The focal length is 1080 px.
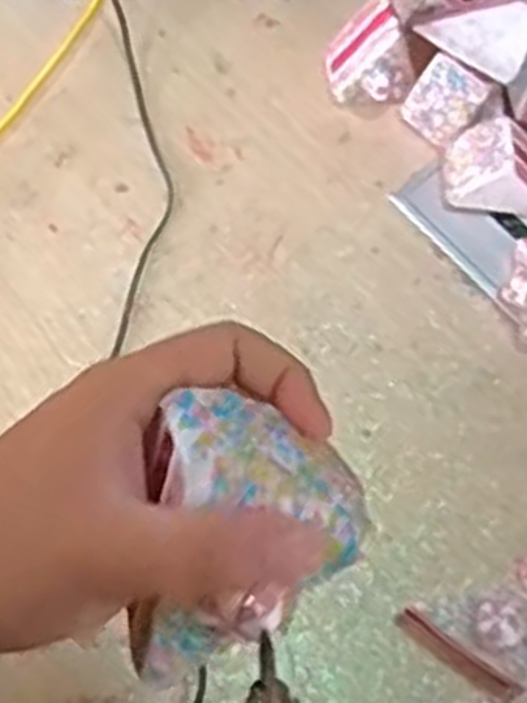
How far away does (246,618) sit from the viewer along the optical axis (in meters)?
0.32

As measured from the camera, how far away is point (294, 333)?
0.83 metres

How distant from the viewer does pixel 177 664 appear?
0.34 metres

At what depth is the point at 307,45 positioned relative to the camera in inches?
35.11

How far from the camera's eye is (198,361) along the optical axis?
353mm

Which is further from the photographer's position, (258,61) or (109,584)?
(258,61)

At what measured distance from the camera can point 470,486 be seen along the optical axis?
2.677 ft

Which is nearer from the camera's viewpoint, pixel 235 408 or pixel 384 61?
pixel 235 408

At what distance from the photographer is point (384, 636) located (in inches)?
30.52

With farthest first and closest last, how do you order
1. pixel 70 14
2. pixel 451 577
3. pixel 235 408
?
pixel 70 14, pixel 451 577, pixel 235 408

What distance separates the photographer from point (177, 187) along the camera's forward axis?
850 millimetres

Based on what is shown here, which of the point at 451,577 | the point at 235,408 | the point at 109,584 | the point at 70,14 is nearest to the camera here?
the point at 109,584

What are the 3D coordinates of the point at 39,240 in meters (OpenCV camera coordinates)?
(-0.173, -0.086, 0.824)

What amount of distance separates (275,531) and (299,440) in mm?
46

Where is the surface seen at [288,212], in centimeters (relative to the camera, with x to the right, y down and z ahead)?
(1.9, -11.0, 85.6)

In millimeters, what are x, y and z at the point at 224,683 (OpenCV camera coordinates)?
(-27, 221, 744)

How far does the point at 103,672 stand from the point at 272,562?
1.534 feet

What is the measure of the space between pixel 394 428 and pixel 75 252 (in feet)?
0.90

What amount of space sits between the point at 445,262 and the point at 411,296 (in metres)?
0.04

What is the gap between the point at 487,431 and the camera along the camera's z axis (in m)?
0.83

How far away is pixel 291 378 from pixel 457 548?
479 mm

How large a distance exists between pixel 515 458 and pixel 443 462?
0.173 feet

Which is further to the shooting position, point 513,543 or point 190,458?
point 513,543
